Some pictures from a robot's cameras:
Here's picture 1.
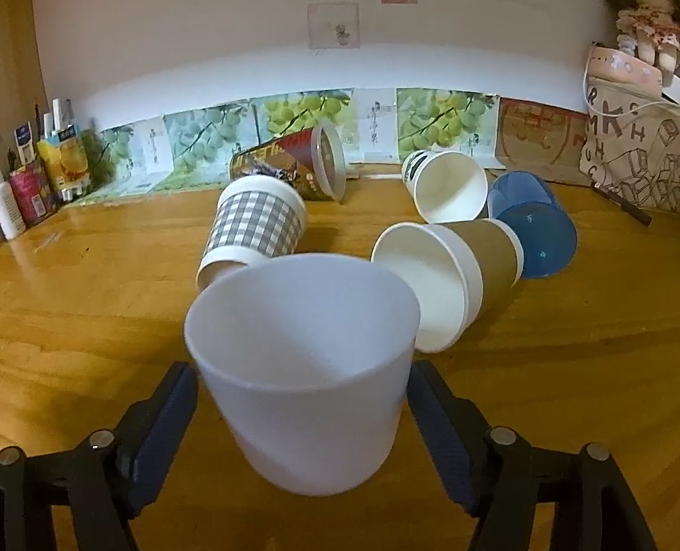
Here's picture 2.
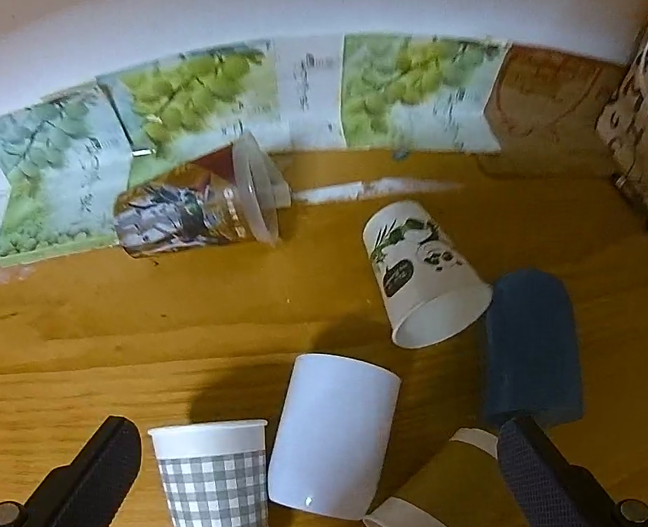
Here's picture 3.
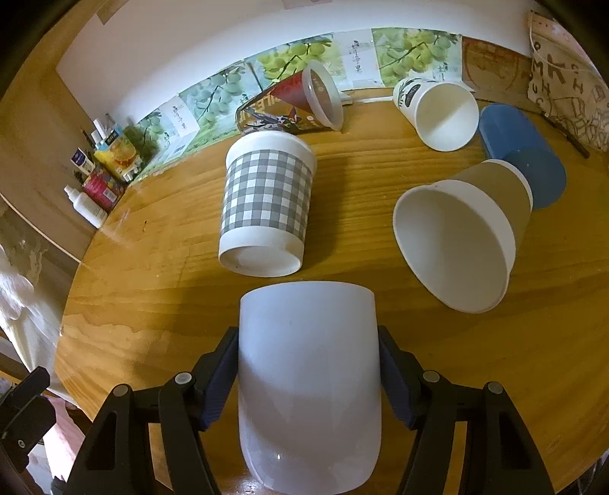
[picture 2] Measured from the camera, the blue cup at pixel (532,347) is 0.243 m away.
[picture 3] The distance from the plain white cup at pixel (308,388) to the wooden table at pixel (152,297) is 0.199 m.
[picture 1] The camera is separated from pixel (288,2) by 0.378 m.
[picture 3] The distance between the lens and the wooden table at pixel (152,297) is 0.197 m.
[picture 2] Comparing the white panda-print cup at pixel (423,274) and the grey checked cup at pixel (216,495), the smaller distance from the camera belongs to the grey checked cup.
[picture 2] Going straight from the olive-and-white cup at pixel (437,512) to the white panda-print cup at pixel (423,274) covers 0.138 m.
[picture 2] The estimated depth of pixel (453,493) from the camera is 0.197 m.
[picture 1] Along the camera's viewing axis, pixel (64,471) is 0.056 m out.
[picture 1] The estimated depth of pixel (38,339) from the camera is 0.205 m.
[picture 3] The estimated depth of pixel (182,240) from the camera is 0.221 m.
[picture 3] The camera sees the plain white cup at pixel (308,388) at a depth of 0.073 m.
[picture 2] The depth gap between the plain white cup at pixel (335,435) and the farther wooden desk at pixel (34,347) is 0.071 m.
